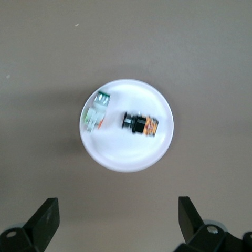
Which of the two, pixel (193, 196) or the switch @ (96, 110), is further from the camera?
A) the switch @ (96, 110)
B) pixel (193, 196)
B
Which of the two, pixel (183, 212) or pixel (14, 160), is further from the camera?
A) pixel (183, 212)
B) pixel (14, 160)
B
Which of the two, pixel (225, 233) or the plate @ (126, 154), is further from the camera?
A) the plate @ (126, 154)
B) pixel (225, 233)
A
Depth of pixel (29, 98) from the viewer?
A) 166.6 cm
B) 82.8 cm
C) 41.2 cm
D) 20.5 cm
C
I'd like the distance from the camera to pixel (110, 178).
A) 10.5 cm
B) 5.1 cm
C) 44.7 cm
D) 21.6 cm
C
